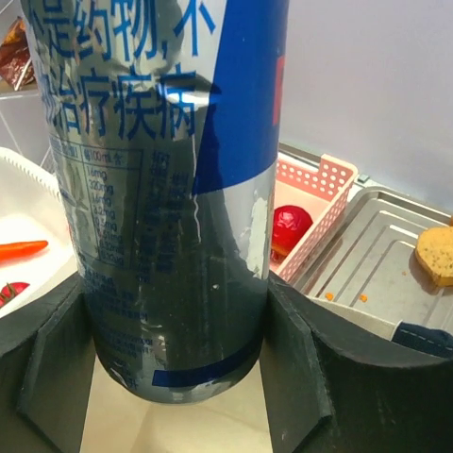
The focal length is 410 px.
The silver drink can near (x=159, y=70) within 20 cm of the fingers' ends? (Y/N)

Y

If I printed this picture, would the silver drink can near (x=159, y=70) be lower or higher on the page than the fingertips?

higher

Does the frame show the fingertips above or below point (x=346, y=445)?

above

